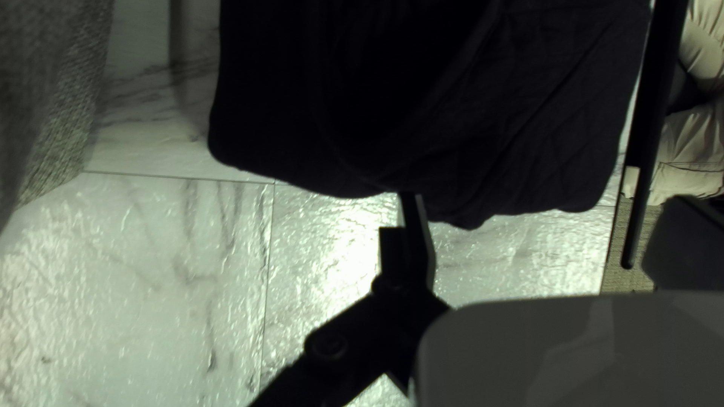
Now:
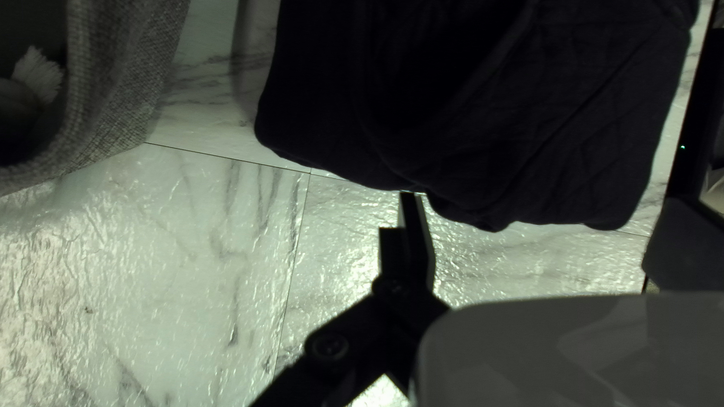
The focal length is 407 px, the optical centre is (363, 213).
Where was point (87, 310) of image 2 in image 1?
[44, 360]
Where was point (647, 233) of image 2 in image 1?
[609, 203]
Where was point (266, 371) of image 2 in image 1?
[250, 390]
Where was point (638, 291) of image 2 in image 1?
[602, 260]
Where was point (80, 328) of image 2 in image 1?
[39, 379]
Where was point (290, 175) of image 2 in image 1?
[253, 187]
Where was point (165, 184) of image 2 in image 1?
[114, 214]
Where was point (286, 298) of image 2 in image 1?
[263, 315]
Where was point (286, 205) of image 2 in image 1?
[252, 220]
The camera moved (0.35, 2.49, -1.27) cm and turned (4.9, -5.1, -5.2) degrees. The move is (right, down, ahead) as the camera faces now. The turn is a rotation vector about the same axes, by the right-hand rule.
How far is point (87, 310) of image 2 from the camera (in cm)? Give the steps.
In image 1: (44, 360)
Lens distortion: small
With the camera's turn undone = (44, 360) rotated by (-4.9, 5.1, 5.2) degrees = (77, 362)
Shift in y = 362 − 310 = 52 px
Pixels from centre = 362 − 213 = 149 px
Depth = (focal length × move down − pixels from centre × move ahead) ÷ shift = (407 × 2.49 − 149 × (-1.27)) ÷ 52 = (1013.43 − (-189.23)) ÷ 52 = 1202.66 ÷ 52 = 23.1 cm
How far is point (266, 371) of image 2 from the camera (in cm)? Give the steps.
In image 1: (250, 390)
Lens distortion: small
With the camera's turn undone = (250, 390) rotated by (-4.9, 5.1, 5.2) degrees = (267, 419)
Shift in y = 419 − 371 = 48 px
Pixels from centre = 419 − 213 = 206 px
Depth = (focal length × move down − pixels from centre × move ahead) ÷ shift = (407 × 2.49 − 206 × (-1.27)) ÷ 48 = (1013.43 − (-261.62)) ÷ 48 = 1275.05 ÷ 48 = 26.6 cm
